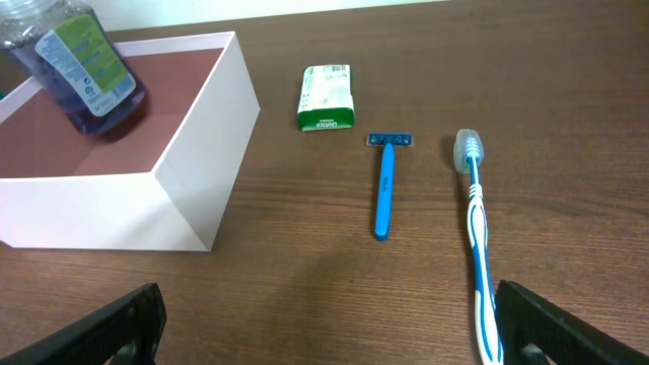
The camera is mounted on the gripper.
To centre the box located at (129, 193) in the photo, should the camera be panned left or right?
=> left
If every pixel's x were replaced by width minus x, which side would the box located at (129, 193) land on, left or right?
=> right
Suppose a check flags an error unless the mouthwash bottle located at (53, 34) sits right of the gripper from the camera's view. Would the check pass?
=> no
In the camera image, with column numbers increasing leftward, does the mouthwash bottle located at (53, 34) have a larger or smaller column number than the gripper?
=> larger
